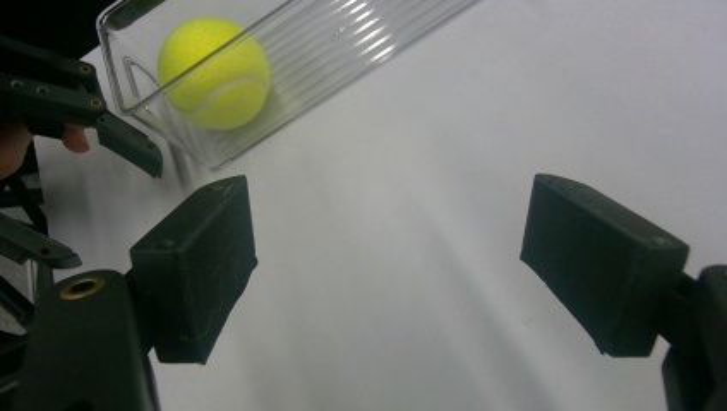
When the spot at pixel [170, 136] and the spot at pixel [616, 372] are compared by distance to the camera, the closer is the spot at pixel [616, 372].
Checking the spot at pixel [532, 17] against the spot at pixel [479, 261], the farther from the camera turns out to be the spot at pixel [532, 17].
Measured from the camera, the closer of the spot at pixel [210, 288] and the spot at pixel [299, 187] is the spot at pixel [210, 288].
The distance between the lens and the spot at pixel [79, 67] is 20.9 cm.
